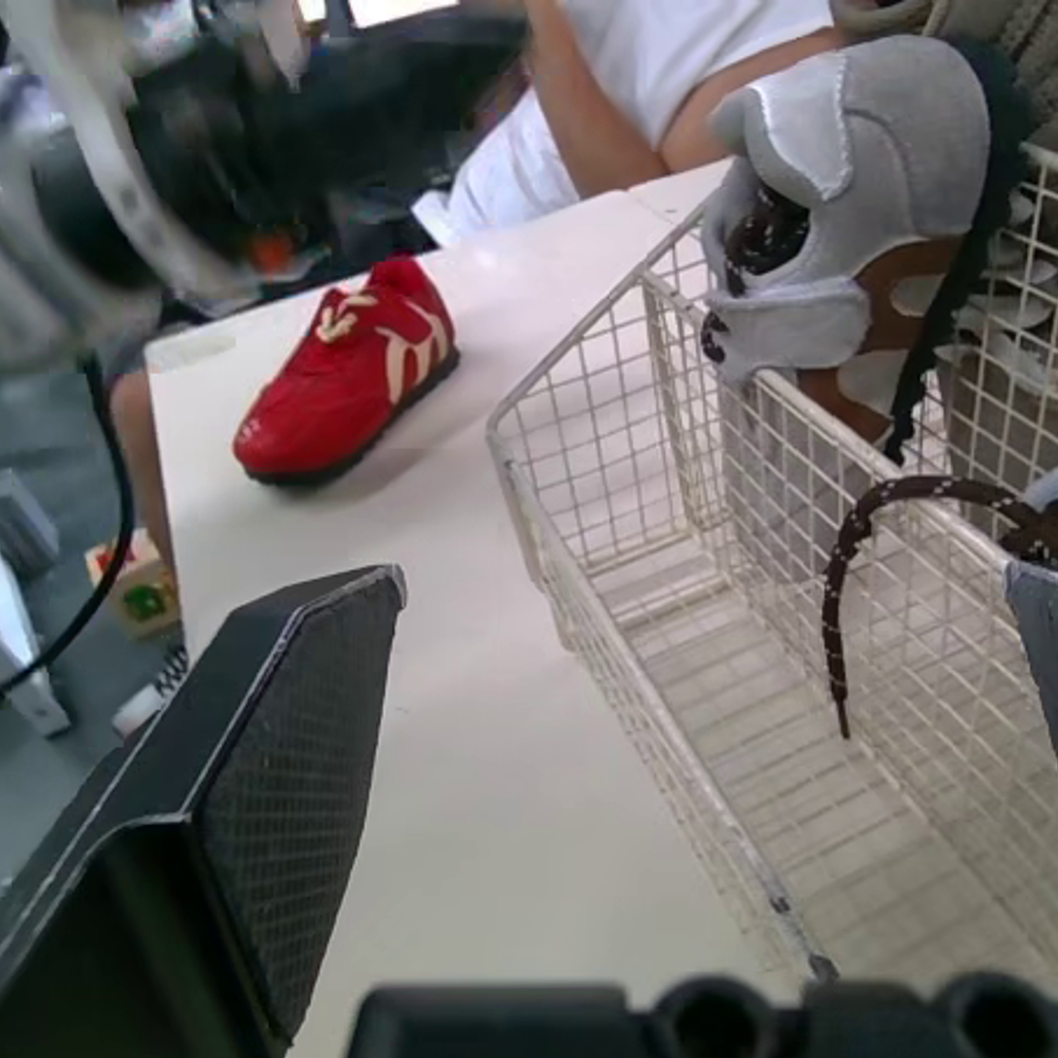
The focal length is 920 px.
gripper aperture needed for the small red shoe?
2.7 in

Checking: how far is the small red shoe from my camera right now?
19.9 in

